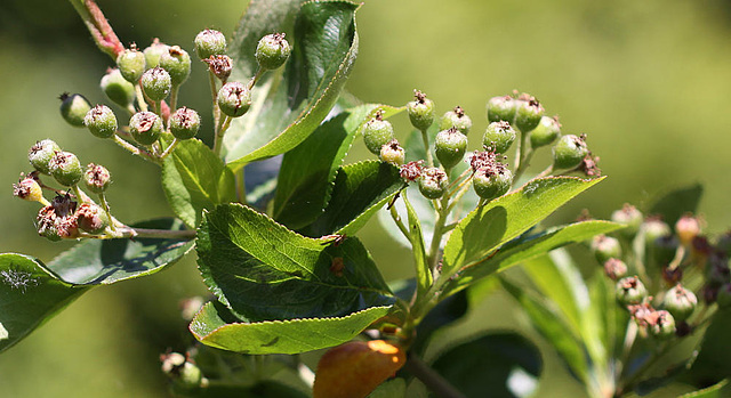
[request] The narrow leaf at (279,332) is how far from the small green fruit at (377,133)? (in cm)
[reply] 4.6 cm
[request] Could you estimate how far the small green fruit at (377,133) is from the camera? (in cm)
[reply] 22.1 cm
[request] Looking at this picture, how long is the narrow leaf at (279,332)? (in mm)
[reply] 37 mm
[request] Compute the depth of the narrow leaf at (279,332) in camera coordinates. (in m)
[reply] 0.202 m
